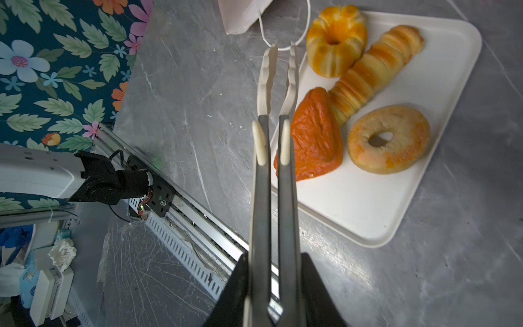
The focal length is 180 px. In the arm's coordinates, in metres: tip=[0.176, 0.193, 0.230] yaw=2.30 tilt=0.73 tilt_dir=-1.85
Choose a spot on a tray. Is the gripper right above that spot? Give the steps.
Tray: pixel (358, 201)
Going straight down, the gripper lands at: (271, 262)
Gap right in the image ≈ 0.040 m
Gap up in the image ≈ 0.013 m
Image right, in the arm's axes = (cos(yaw), sin(yaw)) = (cos(2.30), sin(2.30)) = (-0.666, 0.746)
Image up, in the arm's axes = (-sin(yaw), cos(yaw)) = (-0.746, -0.666)
Move = gap right × image right + gap up × image up = 0.040 × (-0.666, 0.746) + 0.013 × (-0.746, -0.666) = (-0.036, 0.021) m
New position = tip + move = (0.176, 0.193) + (-0.036, 0.021) = (0.140, 0.214) m
Distance to move = √((-0.036)² + 0.021²) = 0.042 m
Lined up (within 0.02 m)? 0.042 ≥ 0.02, so no
